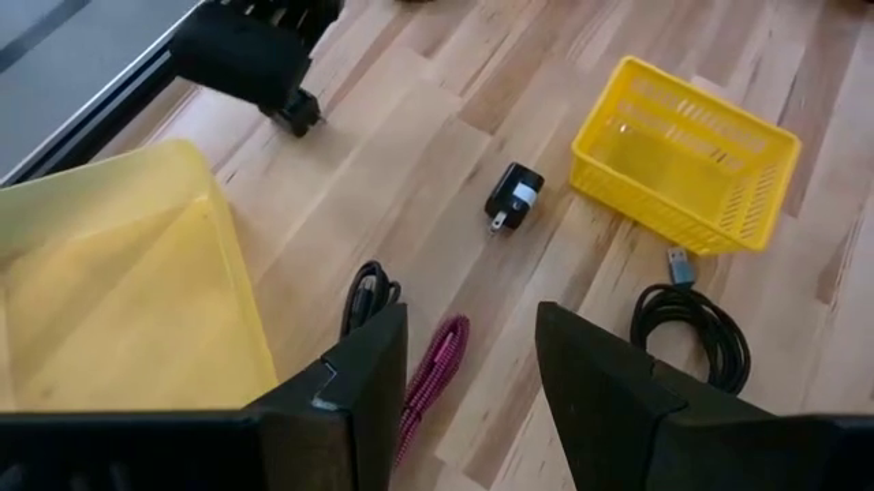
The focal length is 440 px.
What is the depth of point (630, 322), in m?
0.349
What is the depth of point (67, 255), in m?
0.338
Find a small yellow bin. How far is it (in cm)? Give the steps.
Location: (684, 162)
Endpoints: (653, 229), (716, 99)
Size in pixels = sqrt((716 - 653)**2 + (229 - 99)**2) = 144 px
Physical size ~ 11.9 cm
Distance = focal length * physical size / size in pixels = 440 * 11.9 / 144 = 36.4 cm
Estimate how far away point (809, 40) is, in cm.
47.3
